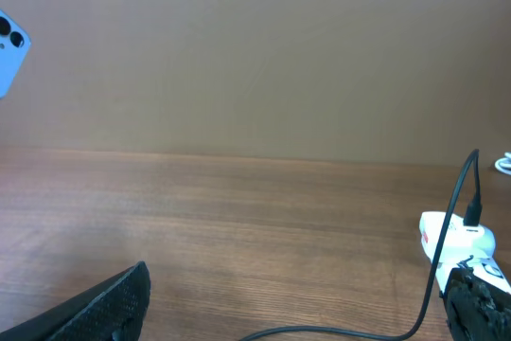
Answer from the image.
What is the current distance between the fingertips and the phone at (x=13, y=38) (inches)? Approximately 13.2 in
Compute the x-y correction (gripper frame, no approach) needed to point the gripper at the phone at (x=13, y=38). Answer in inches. Left by 9.8 in / up by 2.6 in
